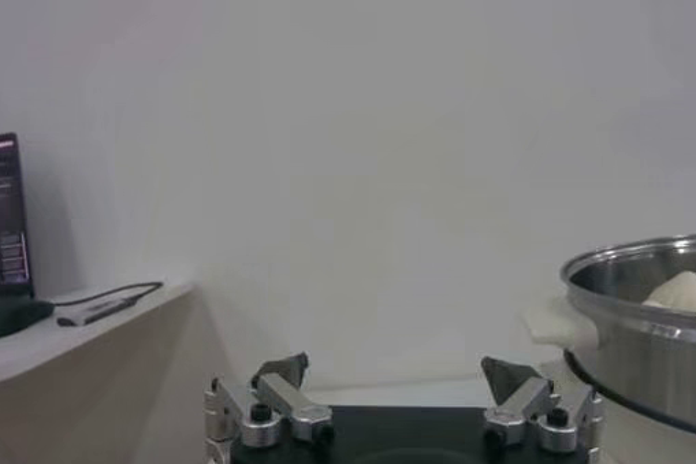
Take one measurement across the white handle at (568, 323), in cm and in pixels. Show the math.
Actual size ≈ 5.3 cm
Edge pixels: (521, 323), (594, 323)
Size in the image = 594 − 521 = 73 px
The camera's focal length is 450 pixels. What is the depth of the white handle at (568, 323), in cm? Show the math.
Depth = focal length × actual size / size in the image = 450 × 5.3 / 73 = 32.7 cm
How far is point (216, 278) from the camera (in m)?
0.723
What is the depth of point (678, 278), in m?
0.407
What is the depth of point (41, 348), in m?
0.435
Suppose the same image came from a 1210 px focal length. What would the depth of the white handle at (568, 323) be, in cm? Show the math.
Depth = focal length × actual size / size in the image = 1210 × 5.3 / 73 = 87.8 cm
